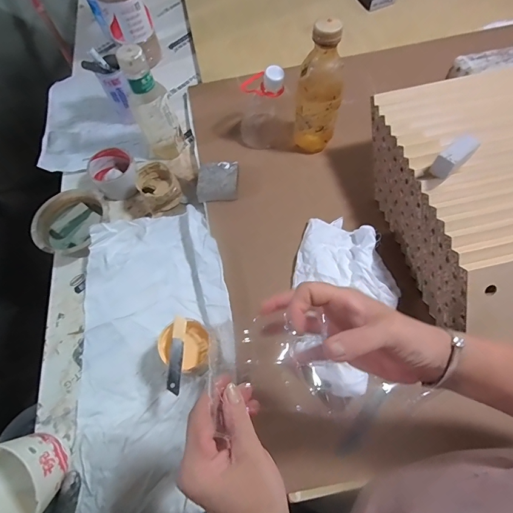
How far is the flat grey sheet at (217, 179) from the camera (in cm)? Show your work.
Edges: (197, 182), (238, 182)
Physical size ≈ 7.1 cm
Size in the image = 238 - 197 = 41 px
Focal length ≈ 340 px
Depth = focal length · physical size / size in the image = 340 · 7.1 / 41 = 58.9 cm
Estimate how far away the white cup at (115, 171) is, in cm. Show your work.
Edges: (112, 147), (112, 200)
Physical size ≈ 9.5 cm
Size in the image = 200 - 147 = 53 px
Depth = focal length · physical size / size in the image = 340 · 9.5 / 53 = 60.9 cm
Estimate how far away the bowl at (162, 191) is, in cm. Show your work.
Edges: (146, 163), (170, 209)
Physical size ≈ 9.0 cm
Size in the image = √((170 - 146)² + (209 - 163)²) = 52 px
Depth = focal length · physical size / size in the image = 340 · 9.0 / 52 = 58.8 cm
